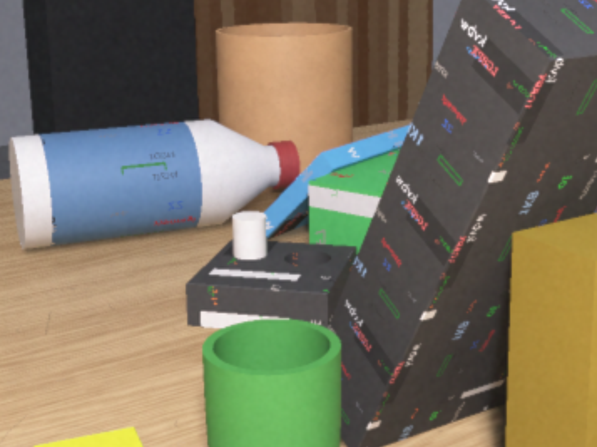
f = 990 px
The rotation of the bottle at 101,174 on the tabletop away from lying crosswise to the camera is 22 deg.
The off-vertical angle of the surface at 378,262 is 0 deg.
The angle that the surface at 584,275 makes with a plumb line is 0 deg.
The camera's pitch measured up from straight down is 73 deg.
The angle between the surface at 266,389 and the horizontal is 90 deg.
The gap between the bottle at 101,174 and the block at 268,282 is 67 mm.
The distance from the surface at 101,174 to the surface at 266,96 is 157 mm.
